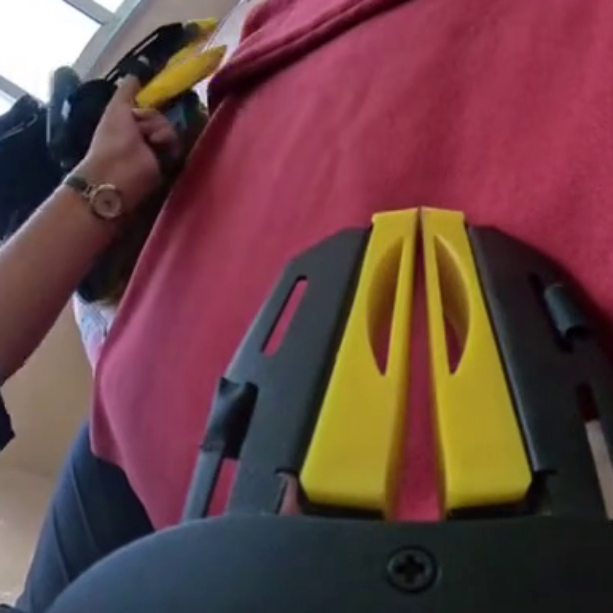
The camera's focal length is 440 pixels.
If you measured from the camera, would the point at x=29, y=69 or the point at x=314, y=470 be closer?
the point at x=314, y=470
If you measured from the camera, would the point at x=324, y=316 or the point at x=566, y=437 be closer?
the point at x=566, y=437
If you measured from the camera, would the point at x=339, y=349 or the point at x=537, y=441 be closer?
the point at x=537, y=441
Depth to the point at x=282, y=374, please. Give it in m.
around 0.081 metres
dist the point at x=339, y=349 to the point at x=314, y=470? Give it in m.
around 0.024 metres
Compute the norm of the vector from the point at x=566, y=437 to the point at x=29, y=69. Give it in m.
around 1.852 metres
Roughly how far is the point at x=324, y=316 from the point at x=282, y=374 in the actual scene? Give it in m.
around 0.015 metres
